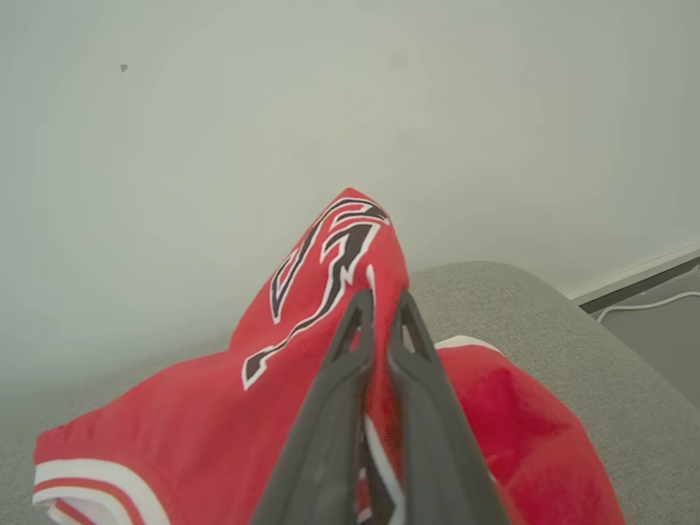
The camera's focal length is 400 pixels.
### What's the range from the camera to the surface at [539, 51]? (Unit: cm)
38.8 cm

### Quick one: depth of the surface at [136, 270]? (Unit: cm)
41.7 cm

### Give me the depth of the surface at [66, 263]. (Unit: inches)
15.7 in

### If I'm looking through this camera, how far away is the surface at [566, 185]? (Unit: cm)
47.5 cm

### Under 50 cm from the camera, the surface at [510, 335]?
Yes

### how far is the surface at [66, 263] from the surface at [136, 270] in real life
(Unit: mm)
58 mm

